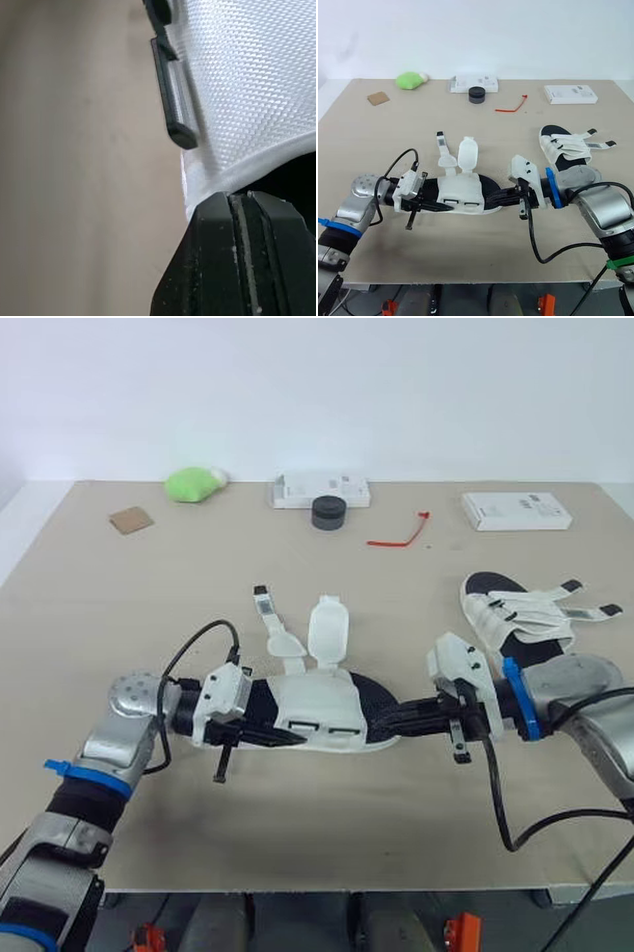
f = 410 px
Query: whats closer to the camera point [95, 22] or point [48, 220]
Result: Point [48, 220] sits closer.
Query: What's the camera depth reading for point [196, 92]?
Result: 114 millimetres or so.
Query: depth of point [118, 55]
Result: It's about 210 millimetres away.
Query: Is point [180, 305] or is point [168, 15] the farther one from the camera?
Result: Point [168, 15] is farther.
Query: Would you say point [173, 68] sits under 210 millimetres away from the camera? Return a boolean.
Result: True
